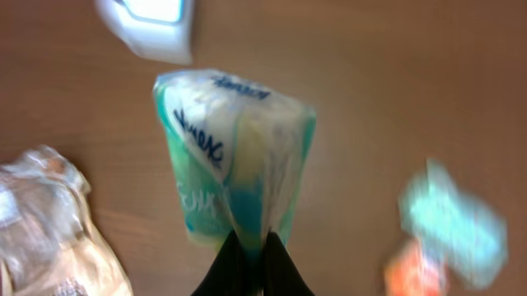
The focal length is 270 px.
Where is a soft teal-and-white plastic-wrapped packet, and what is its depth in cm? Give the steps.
Pixel: (456, 225)
Edge pixels: (408, 186), (501, 266)
Size in pixels = √((501 - 408)² + (266 - 186)²) = 123 px
Physical size ≈ 16.2 cm
Distance from the camera = focal length · physical size / size in pixels = 270 · 16.2 / 123 = 35.6 cm
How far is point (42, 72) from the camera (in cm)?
36.9
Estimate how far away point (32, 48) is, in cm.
37.3
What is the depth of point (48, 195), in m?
0.33
